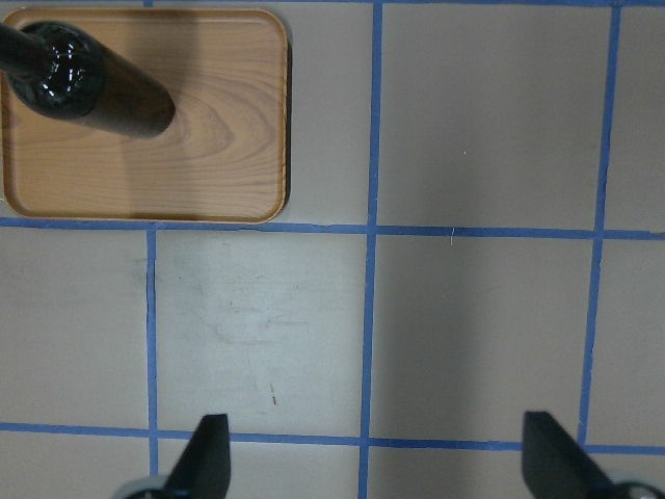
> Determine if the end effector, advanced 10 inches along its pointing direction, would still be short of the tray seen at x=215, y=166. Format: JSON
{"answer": true}
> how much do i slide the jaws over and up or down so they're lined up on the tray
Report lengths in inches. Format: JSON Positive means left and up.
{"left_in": 6, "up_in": 4}
